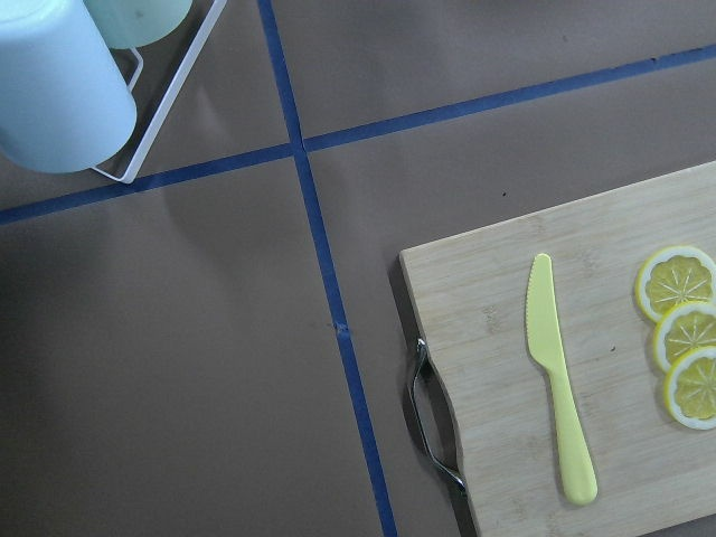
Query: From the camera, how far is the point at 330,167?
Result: 37.3 cm
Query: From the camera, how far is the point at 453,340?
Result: 36.2 cm
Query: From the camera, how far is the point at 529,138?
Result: 37.6 cm
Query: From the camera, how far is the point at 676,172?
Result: 36.4 cm
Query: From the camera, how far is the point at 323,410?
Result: 37.2 cm
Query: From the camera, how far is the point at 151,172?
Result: 37.1 cm
